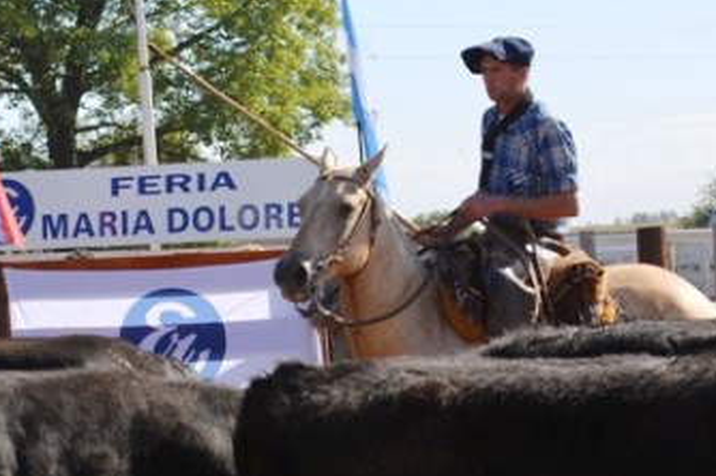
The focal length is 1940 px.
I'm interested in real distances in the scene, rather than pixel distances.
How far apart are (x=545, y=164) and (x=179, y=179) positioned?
6162mm

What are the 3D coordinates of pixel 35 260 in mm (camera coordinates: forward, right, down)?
(13130, -2181, 152)

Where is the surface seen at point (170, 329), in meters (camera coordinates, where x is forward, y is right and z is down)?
(12.75, -1.23, 0.60)

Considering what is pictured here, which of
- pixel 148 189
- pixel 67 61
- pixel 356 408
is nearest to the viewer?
pixel 356 408

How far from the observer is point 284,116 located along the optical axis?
42.8m

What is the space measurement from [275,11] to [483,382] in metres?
39.4

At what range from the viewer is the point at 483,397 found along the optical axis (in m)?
4.73

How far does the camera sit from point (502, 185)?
10.3 meters

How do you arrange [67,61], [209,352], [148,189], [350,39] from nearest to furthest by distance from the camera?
[209,352] < [148,189] < [350,39] < [67,61]

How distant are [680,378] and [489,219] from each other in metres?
5.42

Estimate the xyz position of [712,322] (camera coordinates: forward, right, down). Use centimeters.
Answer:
(647, 119, 28)

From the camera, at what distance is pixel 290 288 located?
9727 millimetres

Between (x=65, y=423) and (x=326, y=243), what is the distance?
4.45 m

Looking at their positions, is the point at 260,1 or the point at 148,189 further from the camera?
the point at 260,1

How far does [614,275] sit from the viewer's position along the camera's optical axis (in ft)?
35.8

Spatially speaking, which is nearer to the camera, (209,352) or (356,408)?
(356,408)

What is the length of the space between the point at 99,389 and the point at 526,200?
4.74m

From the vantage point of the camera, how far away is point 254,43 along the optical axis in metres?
43.4

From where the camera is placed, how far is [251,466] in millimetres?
4830

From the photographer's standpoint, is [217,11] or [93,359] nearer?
[93,359]

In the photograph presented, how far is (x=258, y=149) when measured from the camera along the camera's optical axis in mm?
42728

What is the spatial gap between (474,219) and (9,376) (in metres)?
4.80

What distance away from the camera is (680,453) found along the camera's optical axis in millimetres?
4587
